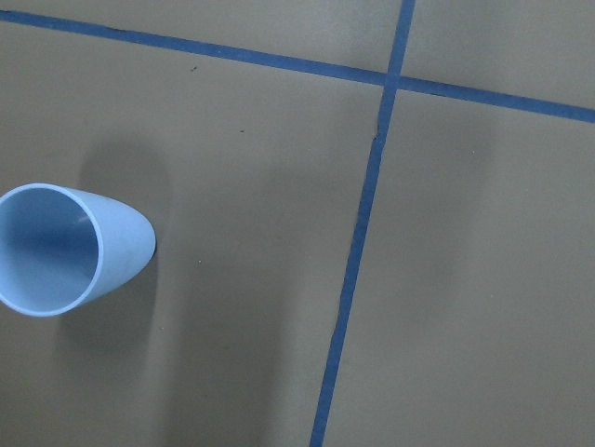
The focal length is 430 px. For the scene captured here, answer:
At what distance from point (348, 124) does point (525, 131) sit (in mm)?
136

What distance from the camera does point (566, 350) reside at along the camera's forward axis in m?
0.329

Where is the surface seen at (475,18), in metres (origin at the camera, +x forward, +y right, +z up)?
(0.332, 0.137, 0.158)

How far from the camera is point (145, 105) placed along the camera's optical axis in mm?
354

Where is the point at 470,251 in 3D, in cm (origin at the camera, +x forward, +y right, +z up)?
(33.4, 13.4, -2.3)

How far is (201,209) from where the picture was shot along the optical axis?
1.152ft

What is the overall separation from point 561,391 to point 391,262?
0.532 feet

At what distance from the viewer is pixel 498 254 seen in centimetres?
33.2

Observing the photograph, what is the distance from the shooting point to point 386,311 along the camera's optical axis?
13.38 inches

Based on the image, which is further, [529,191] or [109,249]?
[529,191]

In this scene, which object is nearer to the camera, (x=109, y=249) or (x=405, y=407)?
(x=109, y=249)

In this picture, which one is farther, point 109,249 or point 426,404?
point 426,404

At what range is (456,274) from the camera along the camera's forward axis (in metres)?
0.335

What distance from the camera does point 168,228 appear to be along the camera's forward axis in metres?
0.353

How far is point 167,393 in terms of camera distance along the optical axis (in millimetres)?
355

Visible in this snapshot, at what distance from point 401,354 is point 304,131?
192 millimetres

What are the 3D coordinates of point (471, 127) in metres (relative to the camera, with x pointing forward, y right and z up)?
(0.333, 0.134, 0.073)

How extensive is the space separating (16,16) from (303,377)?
38.7 cm

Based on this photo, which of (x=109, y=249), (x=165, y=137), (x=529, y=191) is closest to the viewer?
(x=109, y=249)

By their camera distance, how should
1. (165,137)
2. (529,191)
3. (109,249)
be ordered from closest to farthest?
(109,249) → (529,191) → (165,137)

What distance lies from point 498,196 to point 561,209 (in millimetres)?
48

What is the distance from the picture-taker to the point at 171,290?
35.4 centimetres
